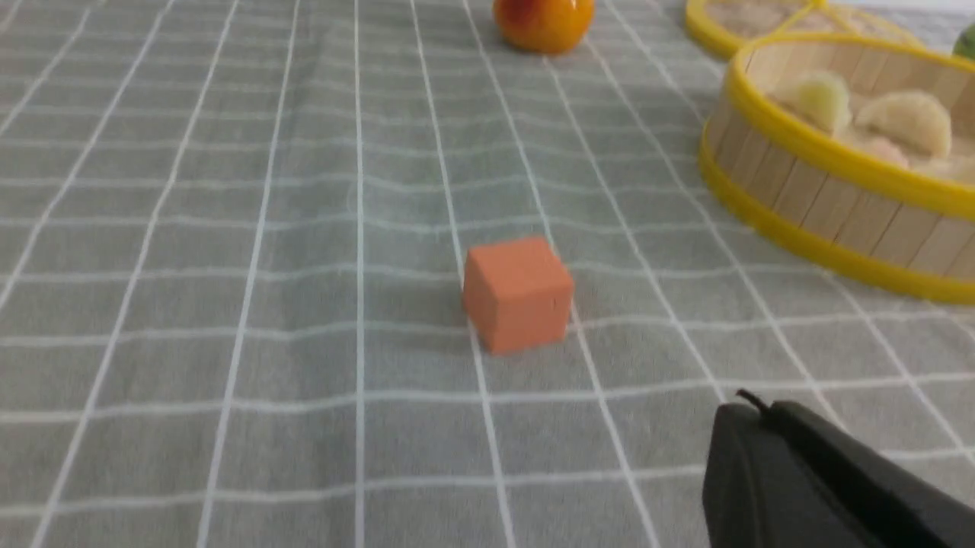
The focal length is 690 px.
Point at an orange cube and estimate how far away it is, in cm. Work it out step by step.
Position in the image: (519, 286)
Edge pixels: (508, 241), (528, 347)
Size in pixels = √((528 - 508)² + (347 - 241)²) = 108 px
True size ≈ 4.6 cm
Distance from the camera = focal length · true size / size in pixels = 690 · 4.6 / 108 = 29.4 cm
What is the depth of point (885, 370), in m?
0.322
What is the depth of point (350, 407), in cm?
26.6
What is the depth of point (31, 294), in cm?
29.5
